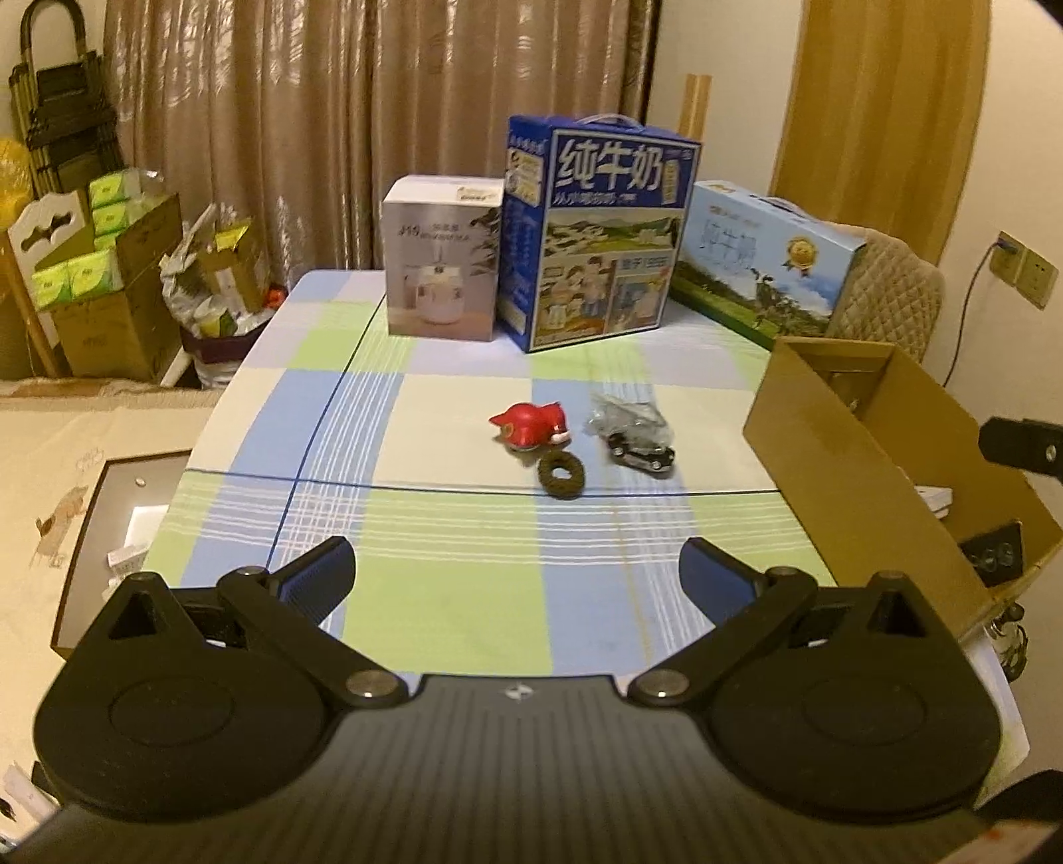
What's the depth of the blue milk carton box at (x=596, y=199) in this frame? Use cm. No need to be exact. 51 cm
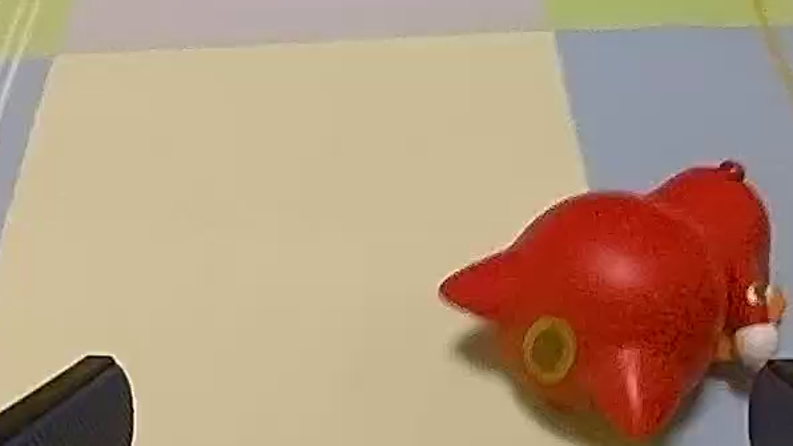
What's the depth of the small red toy in this frame? Use cm. No need to be exact. 18 cm
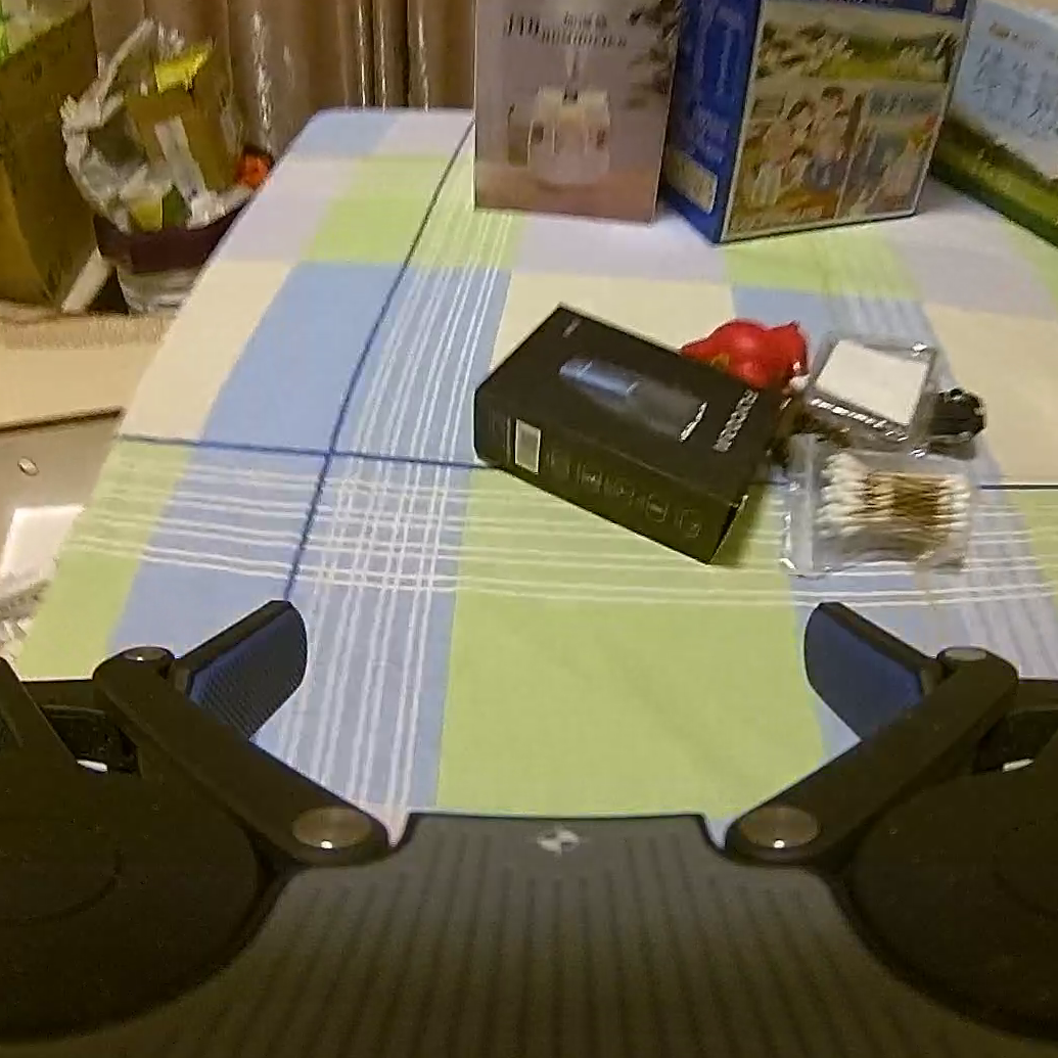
What's the depth of the black box in this frame? Use cm. No need to be exact. 33 cm
